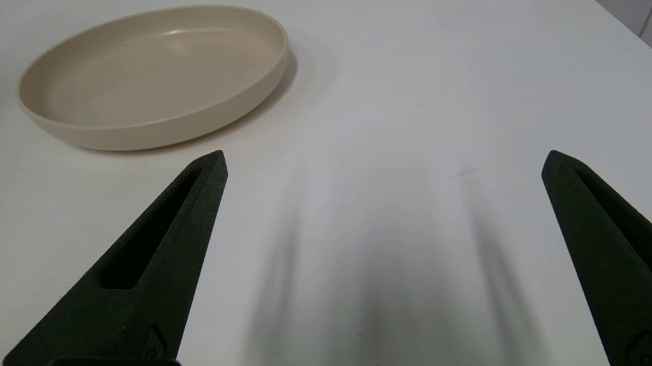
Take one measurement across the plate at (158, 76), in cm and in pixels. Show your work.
Real span ≈ 18.4 cm
Opposite edges: (20, 105), (286, 52)
Span in pixels = √((286 − 20)² + (105 − 52)²) = 271 px
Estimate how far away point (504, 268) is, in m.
0.215
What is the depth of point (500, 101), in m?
0.314
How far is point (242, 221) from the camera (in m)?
0.242
